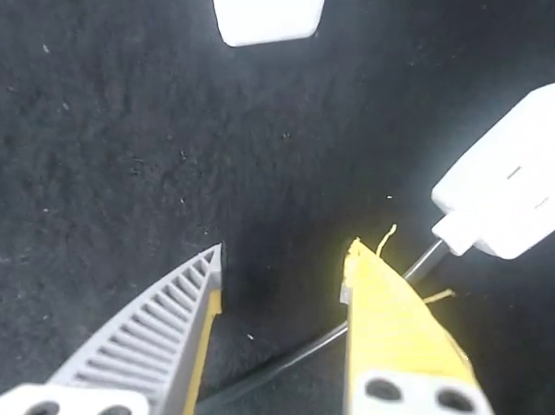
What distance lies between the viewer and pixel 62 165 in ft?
0.43

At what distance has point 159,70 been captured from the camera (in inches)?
5.21

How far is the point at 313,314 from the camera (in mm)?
138

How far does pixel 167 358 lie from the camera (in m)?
0.08

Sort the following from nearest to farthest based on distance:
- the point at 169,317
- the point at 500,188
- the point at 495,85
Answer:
the point at 169,317, the point at 500,188, the point at 495,85

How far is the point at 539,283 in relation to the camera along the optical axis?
145 mm

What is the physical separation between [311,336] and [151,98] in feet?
0.30

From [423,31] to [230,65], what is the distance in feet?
0.21

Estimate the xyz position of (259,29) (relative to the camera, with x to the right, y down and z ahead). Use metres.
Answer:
(-0.005, -0.051, 0.119)

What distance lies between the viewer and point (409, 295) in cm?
10.1

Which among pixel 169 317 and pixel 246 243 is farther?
pixel 246 243

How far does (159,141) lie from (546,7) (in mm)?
139

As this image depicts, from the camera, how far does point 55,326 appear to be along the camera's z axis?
0.13 m

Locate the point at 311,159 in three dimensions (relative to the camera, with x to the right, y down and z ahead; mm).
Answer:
(11, -16, 137)

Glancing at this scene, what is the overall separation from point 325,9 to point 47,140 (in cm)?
9.8

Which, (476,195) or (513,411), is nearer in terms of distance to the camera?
(476,195)

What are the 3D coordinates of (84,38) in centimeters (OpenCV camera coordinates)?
(-6.1, -5.3, 13.1)

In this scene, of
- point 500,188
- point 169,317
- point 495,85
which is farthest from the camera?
point 495,85

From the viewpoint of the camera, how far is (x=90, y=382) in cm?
7.7

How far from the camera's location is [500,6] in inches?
5.60

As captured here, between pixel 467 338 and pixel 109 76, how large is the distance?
0.477 feet

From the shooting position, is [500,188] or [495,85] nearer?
[500,188]
